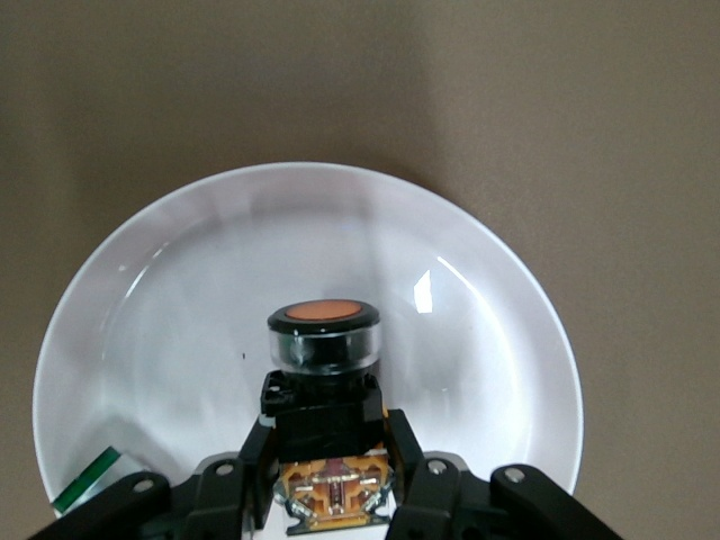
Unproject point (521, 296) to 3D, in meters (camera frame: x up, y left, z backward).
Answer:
(-0.008, -0.053, -0.145)

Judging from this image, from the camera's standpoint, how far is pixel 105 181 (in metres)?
0.152

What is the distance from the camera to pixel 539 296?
0.139m

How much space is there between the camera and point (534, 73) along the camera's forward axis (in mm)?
146

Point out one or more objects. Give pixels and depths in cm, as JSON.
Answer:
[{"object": "plate", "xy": [507, 294], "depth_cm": 14.8}, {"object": "switch", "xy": [321, 336], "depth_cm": 12.5}]

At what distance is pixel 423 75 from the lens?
146 millimetres

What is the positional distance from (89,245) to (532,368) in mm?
165

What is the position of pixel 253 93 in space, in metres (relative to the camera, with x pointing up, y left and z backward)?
(0.060, 0.037, -0.147)

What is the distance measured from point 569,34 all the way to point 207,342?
16.4cm

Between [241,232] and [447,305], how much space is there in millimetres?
76

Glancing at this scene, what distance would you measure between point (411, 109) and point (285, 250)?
65 millimetres

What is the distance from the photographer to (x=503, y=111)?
148mm

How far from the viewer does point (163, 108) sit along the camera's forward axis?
14.8 centimetres

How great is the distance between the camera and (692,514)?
0.172 m

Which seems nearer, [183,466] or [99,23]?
[99,23]

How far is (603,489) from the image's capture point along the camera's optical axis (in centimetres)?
17.0
